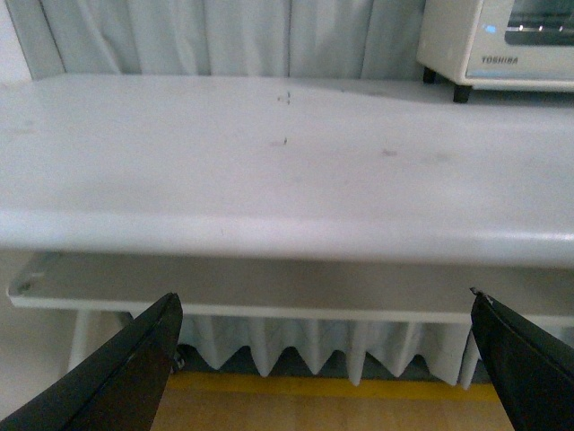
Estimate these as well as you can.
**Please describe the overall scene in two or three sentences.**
A mostly bare white tabletop with small dark marks fills much of the view, and part of a light-coloured Toshiba appliance stands at its far right corner. Pale, pleated material hangs behind the table and is also visible beneath it, above a yellow strip and a brownish floor. Two dark gripper fingers extend into the view from the lower left and lower right.

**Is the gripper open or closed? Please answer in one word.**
Open

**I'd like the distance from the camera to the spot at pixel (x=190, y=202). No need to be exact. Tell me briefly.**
About 0.26 metres.

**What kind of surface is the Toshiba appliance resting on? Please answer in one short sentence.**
It is resting on a white tabletop with a few small dark marks.

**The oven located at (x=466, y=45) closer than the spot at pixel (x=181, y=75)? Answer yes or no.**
Yes.

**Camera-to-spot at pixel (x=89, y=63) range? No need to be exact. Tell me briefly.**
I'd say 0.58 metres.

